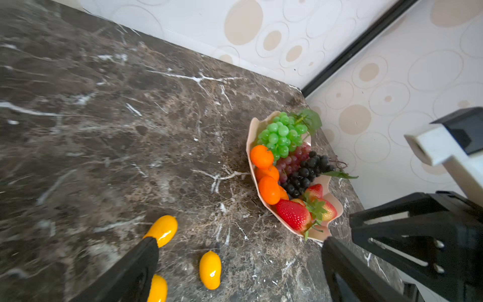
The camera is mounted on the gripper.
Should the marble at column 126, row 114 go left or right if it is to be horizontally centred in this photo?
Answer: Right
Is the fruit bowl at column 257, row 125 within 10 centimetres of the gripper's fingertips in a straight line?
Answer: No
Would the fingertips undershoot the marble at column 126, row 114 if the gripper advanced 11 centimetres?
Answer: Yes
